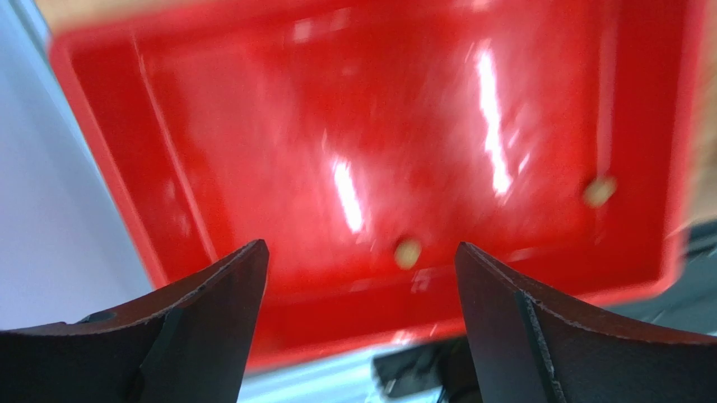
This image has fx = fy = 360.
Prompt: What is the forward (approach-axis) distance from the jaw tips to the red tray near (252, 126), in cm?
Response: 17.9 cm

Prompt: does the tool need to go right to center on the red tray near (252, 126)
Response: nope

